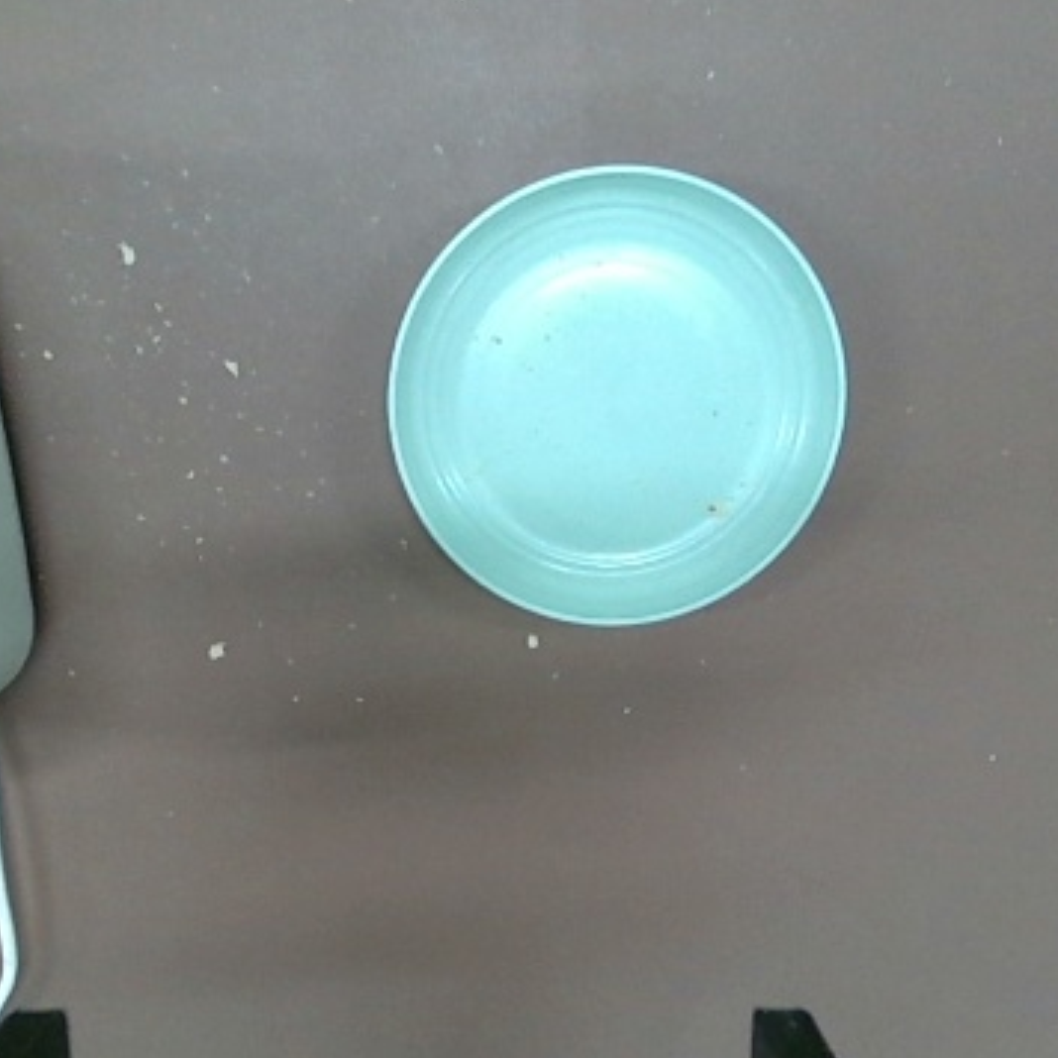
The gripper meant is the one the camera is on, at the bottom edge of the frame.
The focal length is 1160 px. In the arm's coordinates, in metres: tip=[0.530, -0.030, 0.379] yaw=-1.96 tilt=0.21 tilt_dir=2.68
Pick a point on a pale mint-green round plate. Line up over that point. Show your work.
Pale mint-green round plate: at (619, 384)
Going straight down, the gripper lands at: (476, 492)
Offset right in the image ≈ 0.066 m
Offset up in the image ≈ 0.048 m
Image right, in the arm's axes = (cos(yaw), sin(yaw)) = (cos(-1.96), sin(-1.96)) = (-0.379, -0.925)
Image up, in the arm's axes = (-sin(yaw), cos(yaw)) = (0.925, -0.379)
Move = offset right * image right + offset up * image up = 0.066 * (-0.379, -0.925) + 0.048 * (0.925, -0.379) = (0.019, -0.079) m
New position = tip + move = (0.530, -0.030) + (0.019, -0.079) = (0.549, -0.109) m
Length of the move = sqrt(0.019^2 + (-0.079)^2) = 0.081 m
Lined up to begin with (within 0.02 m)? 0.081 >= 0.02, so no
